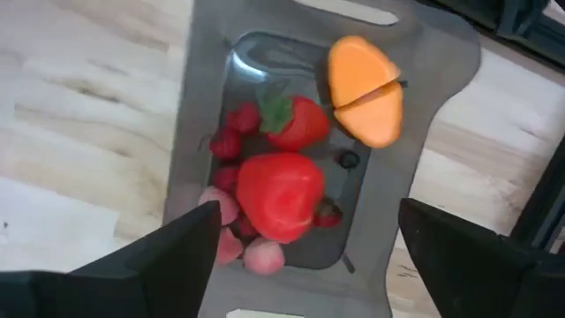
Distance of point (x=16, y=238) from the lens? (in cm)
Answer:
It's roughly 21.6 centimeters from the lens.
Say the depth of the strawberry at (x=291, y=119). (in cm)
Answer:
I'd estimate 17.4 centimeters.
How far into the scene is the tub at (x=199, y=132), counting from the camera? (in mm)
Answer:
It's roughly 213 millimeters from the lens.
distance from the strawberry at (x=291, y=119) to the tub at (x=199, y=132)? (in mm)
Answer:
It comes to 79 millimeters.
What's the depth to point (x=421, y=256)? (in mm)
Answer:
It's about 92 millimeters away.
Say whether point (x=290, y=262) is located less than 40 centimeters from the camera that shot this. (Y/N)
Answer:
Y
